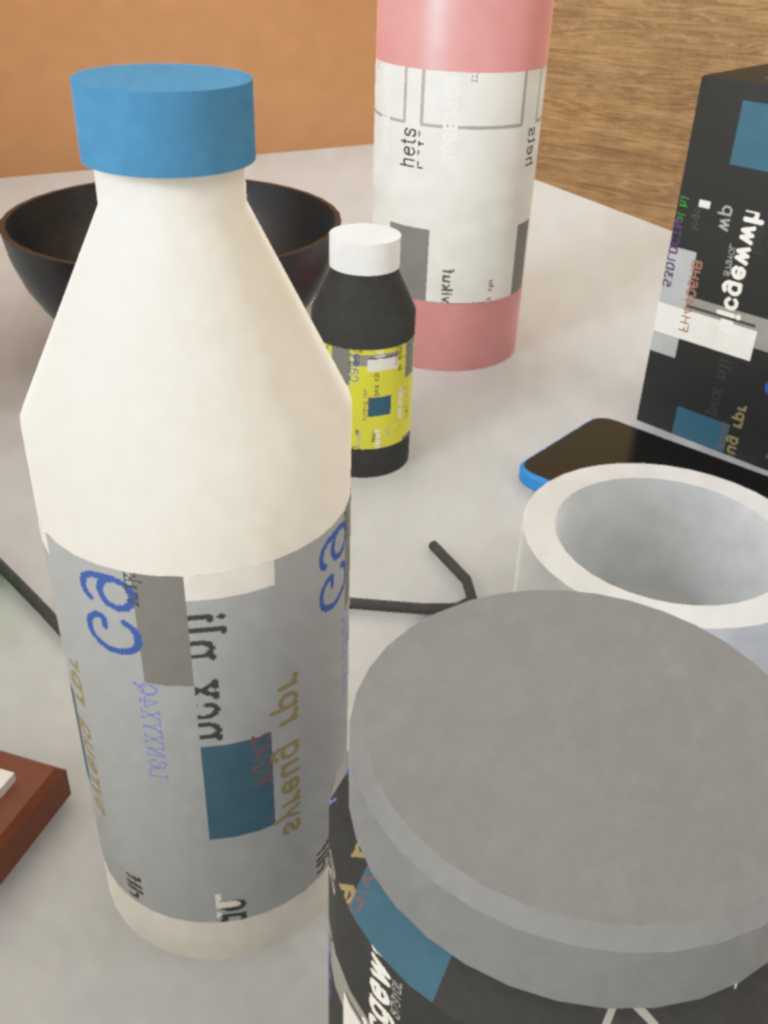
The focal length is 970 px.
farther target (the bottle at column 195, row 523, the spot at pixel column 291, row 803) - The spot at pixel column 291, row 803.
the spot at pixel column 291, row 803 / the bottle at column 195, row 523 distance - 8 cm.
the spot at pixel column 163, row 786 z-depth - 21 cm.
